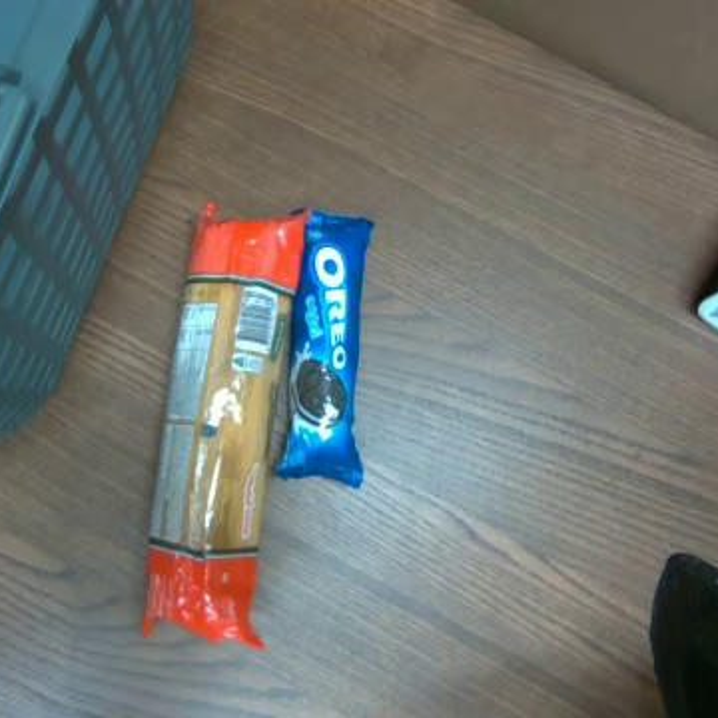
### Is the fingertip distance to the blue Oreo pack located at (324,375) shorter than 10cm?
nope

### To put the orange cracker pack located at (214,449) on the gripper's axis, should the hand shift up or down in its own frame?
down

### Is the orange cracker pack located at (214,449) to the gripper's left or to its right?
left

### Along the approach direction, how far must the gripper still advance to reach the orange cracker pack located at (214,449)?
10.9in

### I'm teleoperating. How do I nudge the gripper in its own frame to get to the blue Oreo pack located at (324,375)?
right: 0.5in, down: 5.2in, forward: 12.8in

